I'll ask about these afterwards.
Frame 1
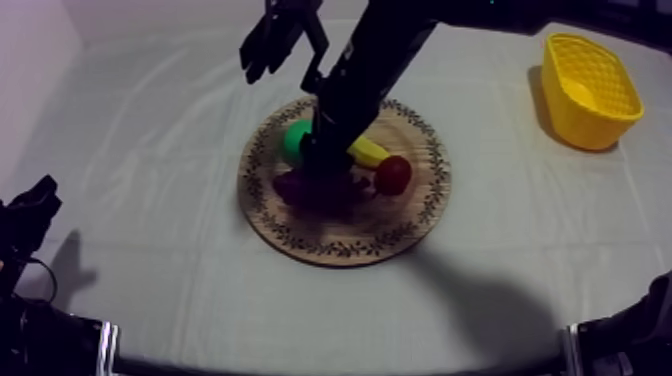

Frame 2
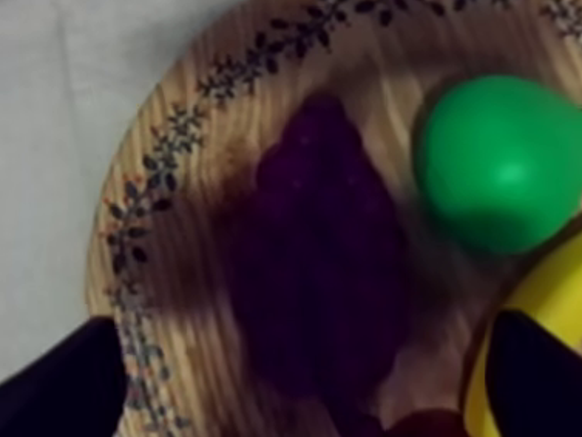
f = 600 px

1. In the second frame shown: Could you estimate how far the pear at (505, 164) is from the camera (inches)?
approximately 7.4 in
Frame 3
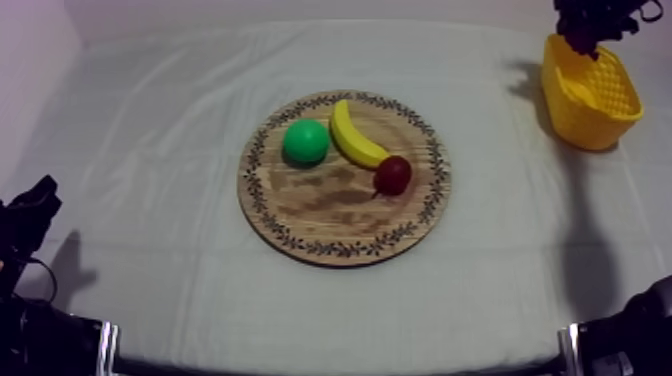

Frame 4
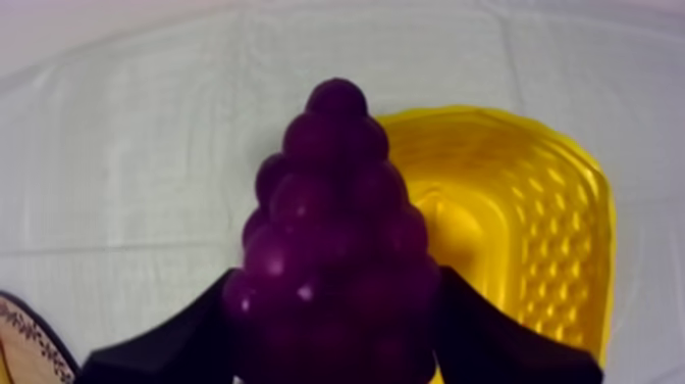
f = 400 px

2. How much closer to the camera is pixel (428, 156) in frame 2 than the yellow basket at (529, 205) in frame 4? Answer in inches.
1.8 in
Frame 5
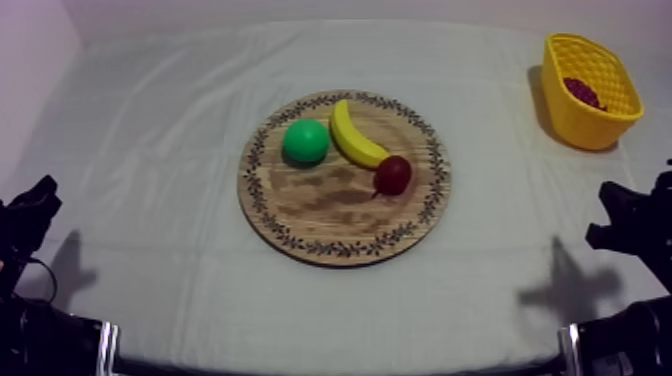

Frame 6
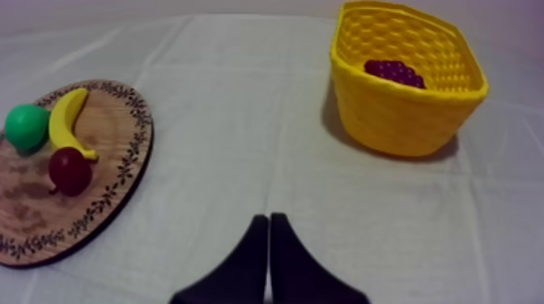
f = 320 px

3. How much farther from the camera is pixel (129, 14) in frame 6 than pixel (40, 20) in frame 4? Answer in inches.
11.1 in
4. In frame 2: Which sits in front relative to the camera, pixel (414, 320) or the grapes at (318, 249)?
the grapes at (318, 249)
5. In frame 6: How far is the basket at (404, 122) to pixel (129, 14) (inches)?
approximately 24.1 in
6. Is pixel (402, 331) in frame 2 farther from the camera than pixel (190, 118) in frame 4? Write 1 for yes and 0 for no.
0
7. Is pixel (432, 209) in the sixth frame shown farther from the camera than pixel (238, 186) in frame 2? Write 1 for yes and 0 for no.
1
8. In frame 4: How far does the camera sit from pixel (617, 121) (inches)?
approximately 11.6 in
